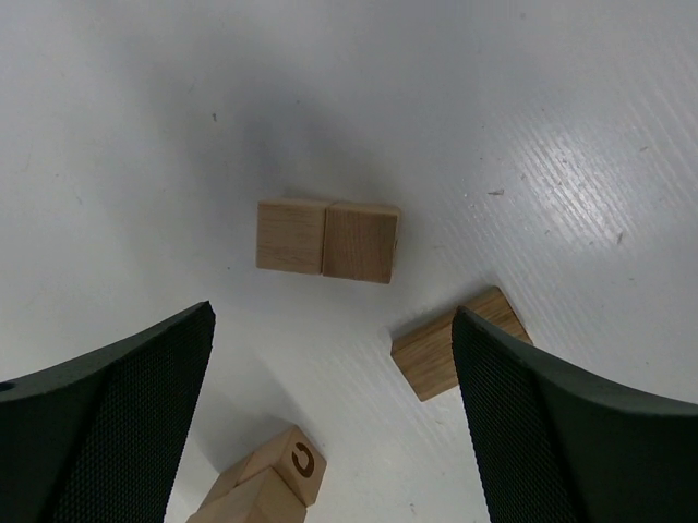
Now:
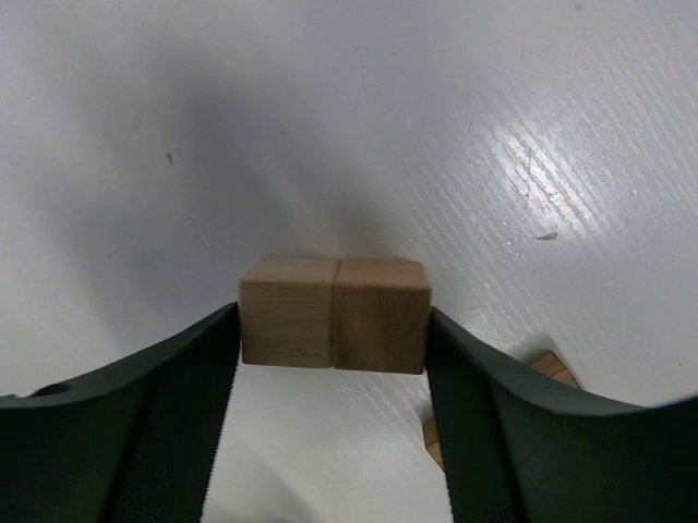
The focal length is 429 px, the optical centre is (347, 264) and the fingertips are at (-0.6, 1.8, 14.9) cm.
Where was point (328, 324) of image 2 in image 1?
[320, 239]
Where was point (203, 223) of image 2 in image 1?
[234, 167]
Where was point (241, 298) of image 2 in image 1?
[258, 215]
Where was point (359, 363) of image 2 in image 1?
[341, 271]
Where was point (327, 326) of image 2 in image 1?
[319, 241]
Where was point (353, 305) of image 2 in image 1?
[339, 226]
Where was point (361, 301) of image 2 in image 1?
[345, 222]
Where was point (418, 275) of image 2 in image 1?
[391, 211]
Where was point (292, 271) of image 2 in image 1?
[297, 201]
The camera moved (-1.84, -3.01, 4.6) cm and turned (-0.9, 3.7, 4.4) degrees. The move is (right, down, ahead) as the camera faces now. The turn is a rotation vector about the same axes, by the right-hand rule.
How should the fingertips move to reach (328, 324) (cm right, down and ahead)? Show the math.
Match in image 1: (320, 239)
Lens distortion: small
Without the rotation = (320, 239) rotated by (0.9, -3.7, -4.4) degrees = (290, 235)
Disparity in y = 235 - 324 = -89 px
Pixels from centre = 235 - 264 = -29 px
Depth = (focal length × move down - pixels from centre × move ahead) / disparity = (429 × (-3.01) - (-29) × 4.6) / (-89) = (-1291.29 - (-133.4)) / (-89) = -1157.89 / (-89) = 13.0 cm
Right of the camera = (x - centre x) × depth / focal length = (328 - 347) × 13.0 / 429 = -0.6 cm
Down from the camera = (y - centre y) × depth / focal length = (324 - 264) × 13.0 / 429 = 1.8 cm
Offset = (right, down, depth) - fingertips = (-0.6, 1.8, 13.0) - (-0.6, 1.8, 14.9) = (0.0, 0.0, -1.9) cm
Between the fingers? maybe
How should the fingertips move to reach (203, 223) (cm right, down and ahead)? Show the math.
Match in image 1: (234, 167)
Lens distortion: small
Without the rotation = (234, 167) rotated by (0.9, -3.7, -4.4) degrees = (196, 168)
Disparity in y = 168 - 223 = -55 px
Pixels from centre = 168 - 264 = -96 px
Depth = (focal length × move down - pixels from centre × move ahead) / disparity = (429 × (-3.01) - (-96) × 4.6) / (-55) = (-1291.29 - (-441.6)) / (-55) = -849.69 / (-55) = 15.4 cm
Right of the camera = (x - centre x) × depth / focal length = (203 - 347) × 15.4 / 429 = -5.2 cm
Down from the camera = (y - centre y) × depth / focal length = (223 - 264) × 15.4 / 429 = -1.5 cm
Offset = (right, down, depth) - fingertips = (-5.2, -1.5, 15.4) - (-0.6, 1.8, 14.9) = (-4.6, -3.3, 0.5) cm
Between the fingers? no
